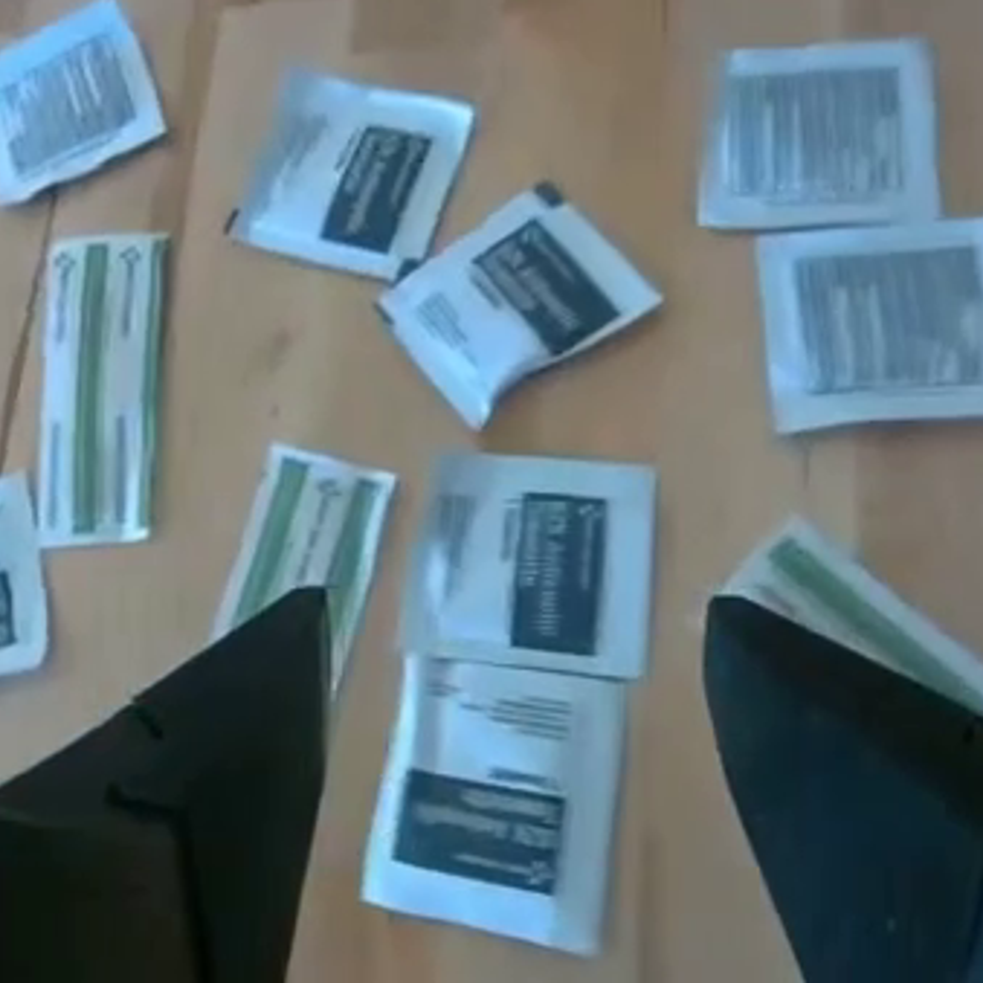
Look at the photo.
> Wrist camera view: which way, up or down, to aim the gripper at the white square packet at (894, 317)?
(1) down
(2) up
2
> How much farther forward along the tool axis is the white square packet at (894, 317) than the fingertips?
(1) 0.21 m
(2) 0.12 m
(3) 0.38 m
2
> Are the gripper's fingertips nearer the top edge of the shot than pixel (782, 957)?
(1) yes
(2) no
1
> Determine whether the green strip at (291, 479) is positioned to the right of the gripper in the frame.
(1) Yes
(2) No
2
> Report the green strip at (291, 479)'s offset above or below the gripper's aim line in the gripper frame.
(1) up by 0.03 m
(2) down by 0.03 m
2
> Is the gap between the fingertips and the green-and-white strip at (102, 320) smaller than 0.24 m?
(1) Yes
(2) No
1
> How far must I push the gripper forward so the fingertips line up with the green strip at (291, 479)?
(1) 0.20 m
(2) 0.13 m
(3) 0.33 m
2
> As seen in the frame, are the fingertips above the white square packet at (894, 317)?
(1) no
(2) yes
1
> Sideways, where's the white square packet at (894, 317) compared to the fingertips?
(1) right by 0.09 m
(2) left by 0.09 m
1
